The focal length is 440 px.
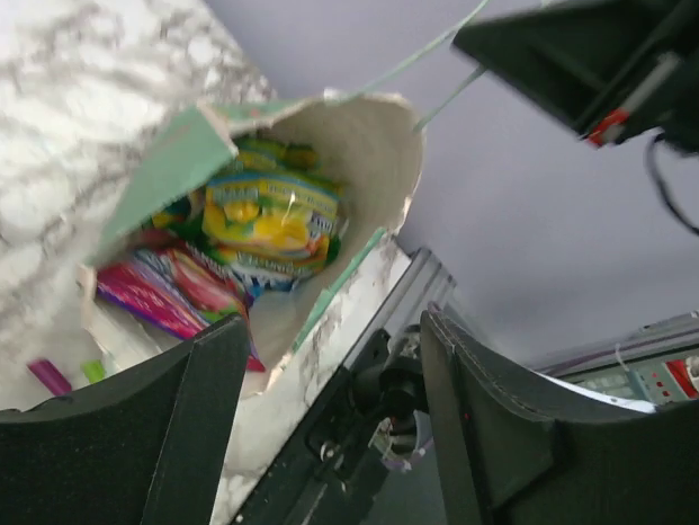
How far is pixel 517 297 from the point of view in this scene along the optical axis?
2.372ft

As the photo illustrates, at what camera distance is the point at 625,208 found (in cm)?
56.9

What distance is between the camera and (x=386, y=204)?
0.353m

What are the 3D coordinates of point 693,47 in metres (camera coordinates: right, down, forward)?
(0.156, -0.097, 0.198)

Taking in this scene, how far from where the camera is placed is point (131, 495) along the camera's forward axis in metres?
0.071

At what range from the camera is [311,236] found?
0.418 meters

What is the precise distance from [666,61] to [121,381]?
0.249 meters

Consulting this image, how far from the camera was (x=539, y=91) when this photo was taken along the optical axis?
23.3 centimetres

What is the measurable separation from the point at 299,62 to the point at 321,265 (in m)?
0.385

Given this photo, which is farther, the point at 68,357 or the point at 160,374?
the point at 68,357

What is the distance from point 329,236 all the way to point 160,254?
0.509 feet

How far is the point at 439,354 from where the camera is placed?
121 millimetres

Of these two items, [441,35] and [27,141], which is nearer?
[27,141]

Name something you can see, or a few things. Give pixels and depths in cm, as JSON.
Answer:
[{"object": "magenta packet", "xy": [176, 288], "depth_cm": 31.8}, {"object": "yellow packet", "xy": [271, 215], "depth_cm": 39.8}]

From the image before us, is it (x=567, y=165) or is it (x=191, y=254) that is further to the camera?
(x=567, y=165)

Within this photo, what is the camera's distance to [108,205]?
1.454ft

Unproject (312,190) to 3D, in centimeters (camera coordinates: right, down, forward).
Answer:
(-3.4, -6.6, 40.8)

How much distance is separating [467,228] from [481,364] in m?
0.628
